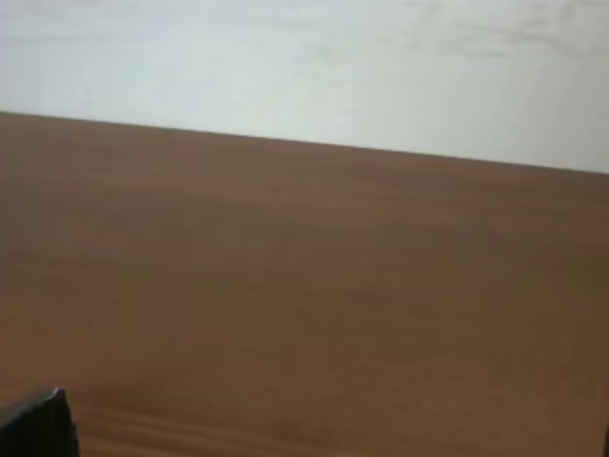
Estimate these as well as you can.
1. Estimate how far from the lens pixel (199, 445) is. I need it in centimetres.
I'd say 29.4 cm.
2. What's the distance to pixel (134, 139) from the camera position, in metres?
Roughly 0.621 m from the viewpoint.
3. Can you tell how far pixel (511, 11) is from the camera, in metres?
I'd estimate 0.541 m.
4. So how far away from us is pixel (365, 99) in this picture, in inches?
Maybe 23.7 in.
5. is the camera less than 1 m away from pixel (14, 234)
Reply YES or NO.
YES
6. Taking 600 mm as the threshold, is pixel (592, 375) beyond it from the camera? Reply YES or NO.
NO
